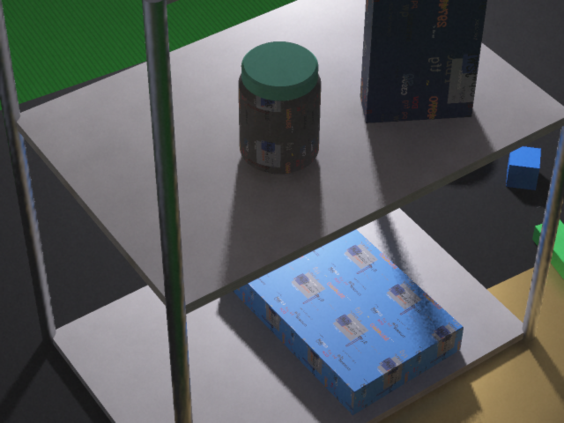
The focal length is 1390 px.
the box at [353, 320] camera depth (meters) = 1.39
the cube at [523, 168] depth (from camera) (meters) = 1.58
the jar at [279, 107] z-depth (meters) = 1.11
the jar at [279, 107]–the cube at [523, 168] distance (meters) = 0.55
less depth (point [280, 416] vs point [253, 11]) = point [280, 416]
